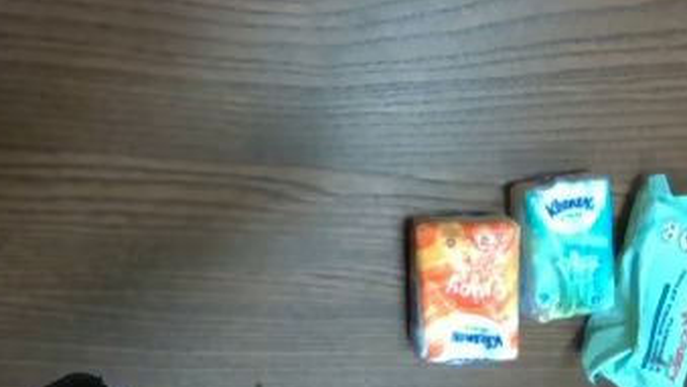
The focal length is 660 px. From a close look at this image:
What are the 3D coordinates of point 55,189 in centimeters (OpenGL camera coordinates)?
(-13.1, 0.2, -32.5)

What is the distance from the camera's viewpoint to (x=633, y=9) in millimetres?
346

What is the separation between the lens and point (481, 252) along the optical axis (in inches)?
12.75

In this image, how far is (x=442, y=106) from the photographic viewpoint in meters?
0.341

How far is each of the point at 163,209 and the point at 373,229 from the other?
0.341ft

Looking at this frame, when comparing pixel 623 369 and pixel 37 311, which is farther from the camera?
pixel 623 369

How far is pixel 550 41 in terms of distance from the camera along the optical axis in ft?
1.125

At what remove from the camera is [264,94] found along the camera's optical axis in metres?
0.329

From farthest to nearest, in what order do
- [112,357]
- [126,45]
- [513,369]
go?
[513,369] > [112,357] > [126,45]

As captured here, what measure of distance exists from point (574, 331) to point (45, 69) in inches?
12.06

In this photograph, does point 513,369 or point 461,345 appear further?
point 513,369

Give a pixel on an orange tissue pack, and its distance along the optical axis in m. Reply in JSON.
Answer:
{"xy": [463, 288], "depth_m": 0.326}

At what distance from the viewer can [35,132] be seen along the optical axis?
32.0cm

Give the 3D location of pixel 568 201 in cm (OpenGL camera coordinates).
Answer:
(11.7, -0.4, -32.9)

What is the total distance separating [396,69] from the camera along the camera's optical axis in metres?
0.335

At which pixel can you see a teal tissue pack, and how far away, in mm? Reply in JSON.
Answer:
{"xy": [564, 246], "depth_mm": 330}

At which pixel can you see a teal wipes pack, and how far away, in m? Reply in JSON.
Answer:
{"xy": [665, 290], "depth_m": 0.348}

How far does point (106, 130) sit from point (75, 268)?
6.8 cm

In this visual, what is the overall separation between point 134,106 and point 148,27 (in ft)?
0.122

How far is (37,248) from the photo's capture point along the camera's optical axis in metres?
0.329
